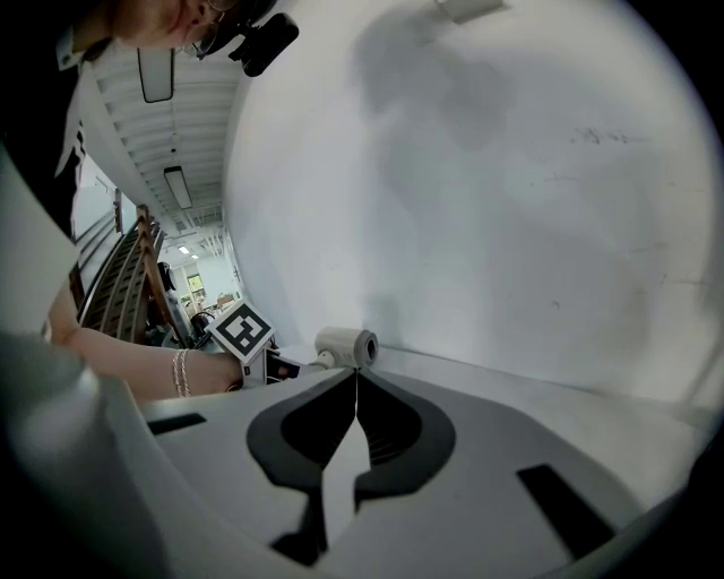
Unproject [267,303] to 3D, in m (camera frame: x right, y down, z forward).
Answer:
(-0.890, 0.146, 1.513)

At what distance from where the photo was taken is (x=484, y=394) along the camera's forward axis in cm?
19.7

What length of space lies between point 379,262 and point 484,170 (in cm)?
23.3

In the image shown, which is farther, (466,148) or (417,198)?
(417,198)

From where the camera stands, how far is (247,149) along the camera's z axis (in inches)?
31.60

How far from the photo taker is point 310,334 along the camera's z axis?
0.807 metres

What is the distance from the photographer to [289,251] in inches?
26.73

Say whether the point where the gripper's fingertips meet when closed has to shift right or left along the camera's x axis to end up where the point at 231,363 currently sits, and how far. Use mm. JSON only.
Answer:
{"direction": "left", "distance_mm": 162}

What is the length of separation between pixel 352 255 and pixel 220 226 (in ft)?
21.495

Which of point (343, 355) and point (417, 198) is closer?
point (417, 198)

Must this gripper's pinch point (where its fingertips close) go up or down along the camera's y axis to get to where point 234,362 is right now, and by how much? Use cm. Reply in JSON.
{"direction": "down", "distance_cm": 4.4}

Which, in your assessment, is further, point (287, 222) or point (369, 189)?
point (287, 222)

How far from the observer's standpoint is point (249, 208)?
3.456 ft

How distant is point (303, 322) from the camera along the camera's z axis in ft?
2.723

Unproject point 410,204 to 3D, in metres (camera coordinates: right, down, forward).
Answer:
(0.078, -0.133, 0.248)

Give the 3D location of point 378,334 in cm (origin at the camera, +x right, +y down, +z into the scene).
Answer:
(4.4, 11.4, 41.3)

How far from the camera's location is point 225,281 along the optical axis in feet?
16.268

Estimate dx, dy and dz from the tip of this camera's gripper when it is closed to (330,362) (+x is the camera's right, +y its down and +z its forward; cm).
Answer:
(-4.9, 8.7, 20.0)

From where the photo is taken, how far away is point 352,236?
0.369m

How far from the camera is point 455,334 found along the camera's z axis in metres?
0.261

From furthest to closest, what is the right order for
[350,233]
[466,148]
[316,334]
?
1. [316,334]
2. [350,233]
3. [466,148]

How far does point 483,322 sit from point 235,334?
1.130 feet

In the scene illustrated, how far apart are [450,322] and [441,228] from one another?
0.496 feet

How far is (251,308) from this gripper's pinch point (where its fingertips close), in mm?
184

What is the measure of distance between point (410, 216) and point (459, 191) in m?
0.085

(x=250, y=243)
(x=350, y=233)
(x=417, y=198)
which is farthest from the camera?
(x=250, y=243)

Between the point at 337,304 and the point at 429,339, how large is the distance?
0.294 m
